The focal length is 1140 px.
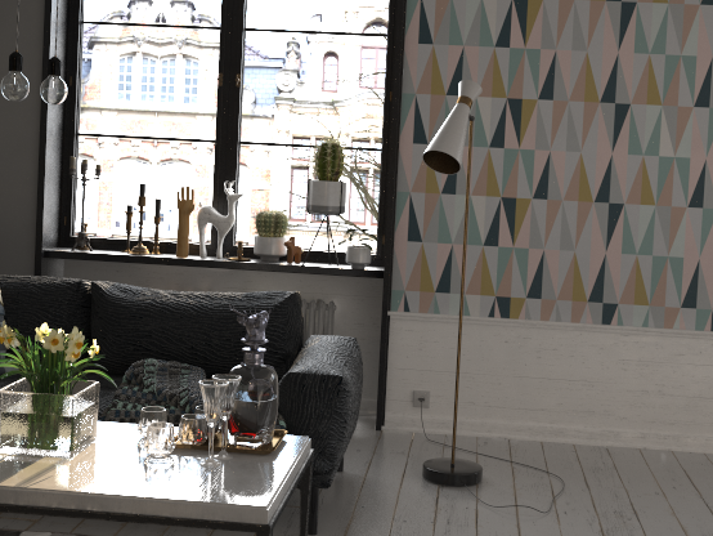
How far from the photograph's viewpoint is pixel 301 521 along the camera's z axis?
3.52 meters

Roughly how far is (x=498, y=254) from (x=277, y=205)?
1246 inches

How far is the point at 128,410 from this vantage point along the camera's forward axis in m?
4.19

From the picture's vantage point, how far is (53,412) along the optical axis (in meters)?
3.13

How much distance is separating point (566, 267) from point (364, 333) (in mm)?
1133

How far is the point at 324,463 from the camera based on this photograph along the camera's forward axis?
4.17 metres

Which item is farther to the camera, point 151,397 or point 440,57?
point 440,57

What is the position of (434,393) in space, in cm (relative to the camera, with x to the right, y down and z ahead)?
(39, 62, 573)

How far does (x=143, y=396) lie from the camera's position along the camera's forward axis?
428cm

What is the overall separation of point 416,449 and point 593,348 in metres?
1.02

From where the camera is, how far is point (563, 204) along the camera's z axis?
5.57m

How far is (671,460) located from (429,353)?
4.13 ft

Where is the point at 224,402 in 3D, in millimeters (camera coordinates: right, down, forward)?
(-366, 372, 3200)

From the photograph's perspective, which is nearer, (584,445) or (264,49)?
(584,445)

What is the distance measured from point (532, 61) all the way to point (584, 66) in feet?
0.84

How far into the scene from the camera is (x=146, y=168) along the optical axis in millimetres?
37383

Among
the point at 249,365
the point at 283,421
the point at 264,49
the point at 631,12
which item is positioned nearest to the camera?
the point at 249,365

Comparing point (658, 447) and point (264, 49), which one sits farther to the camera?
point (264, 49)

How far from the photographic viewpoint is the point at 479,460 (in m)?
5.26

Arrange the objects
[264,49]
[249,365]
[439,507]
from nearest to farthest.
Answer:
[249,365], [439,507], [264,49]

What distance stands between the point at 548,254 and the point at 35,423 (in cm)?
311

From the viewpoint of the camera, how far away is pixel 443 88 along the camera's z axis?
558cm

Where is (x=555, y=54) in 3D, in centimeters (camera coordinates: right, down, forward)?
(97, -104, 551)
